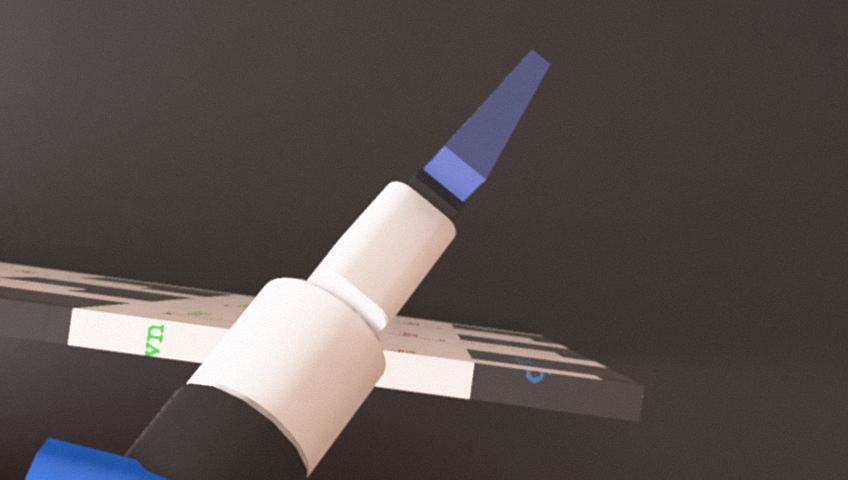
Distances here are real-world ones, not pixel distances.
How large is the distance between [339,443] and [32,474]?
4.327 ft

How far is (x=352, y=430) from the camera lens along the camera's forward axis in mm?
2040

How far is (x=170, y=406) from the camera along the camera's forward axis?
77.2cm

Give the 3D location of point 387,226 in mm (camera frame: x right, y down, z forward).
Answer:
(-15, -5, 805)

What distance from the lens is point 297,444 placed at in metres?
0.771

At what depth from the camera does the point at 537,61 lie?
0.863 meters

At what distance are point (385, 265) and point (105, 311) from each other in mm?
348

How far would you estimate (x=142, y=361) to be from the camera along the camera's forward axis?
204.1 cm

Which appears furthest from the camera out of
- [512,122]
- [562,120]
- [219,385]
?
[562,120]

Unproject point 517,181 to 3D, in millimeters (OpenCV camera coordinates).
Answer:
(97, -60, 2045)

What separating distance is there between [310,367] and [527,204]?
50.29 inches

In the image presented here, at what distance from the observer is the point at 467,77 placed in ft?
6.716

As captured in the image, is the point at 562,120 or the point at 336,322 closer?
the point at 336,322

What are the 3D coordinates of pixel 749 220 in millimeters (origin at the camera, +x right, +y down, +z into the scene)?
(336, -20, 2044)

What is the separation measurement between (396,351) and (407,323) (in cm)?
68.8

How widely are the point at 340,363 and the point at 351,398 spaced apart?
0.055 ft

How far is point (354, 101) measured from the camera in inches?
80.57

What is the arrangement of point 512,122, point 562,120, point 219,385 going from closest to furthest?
point 219,385, point 512,122, point 562,120

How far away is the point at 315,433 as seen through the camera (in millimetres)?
778

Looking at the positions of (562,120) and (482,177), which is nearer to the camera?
(482,177)

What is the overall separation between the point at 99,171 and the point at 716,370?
2.197ft

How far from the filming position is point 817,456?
203.9cm
